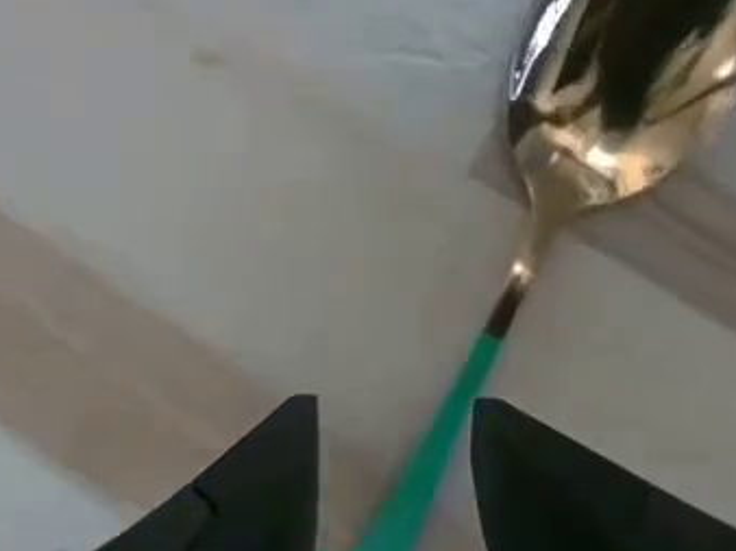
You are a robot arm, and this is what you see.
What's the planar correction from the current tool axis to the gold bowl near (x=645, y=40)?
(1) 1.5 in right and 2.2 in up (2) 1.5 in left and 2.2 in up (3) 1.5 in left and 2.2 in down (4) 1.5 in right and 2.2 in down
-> 1
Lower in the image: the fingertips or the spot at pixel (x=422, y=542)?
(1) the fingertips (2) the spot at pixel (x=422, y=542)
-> 2
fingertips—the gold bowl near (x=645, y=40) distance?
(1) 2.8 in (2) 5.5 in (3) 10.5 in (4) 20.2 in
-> 1
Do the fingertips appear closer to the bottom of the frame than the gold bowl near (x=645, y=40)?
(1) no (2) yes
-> 2
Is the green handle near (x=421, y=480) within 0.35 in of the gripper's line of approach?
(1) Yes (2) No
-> 2
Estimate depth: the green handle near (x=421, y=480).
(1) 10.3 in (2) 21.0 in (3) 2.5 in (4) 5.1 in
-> 4
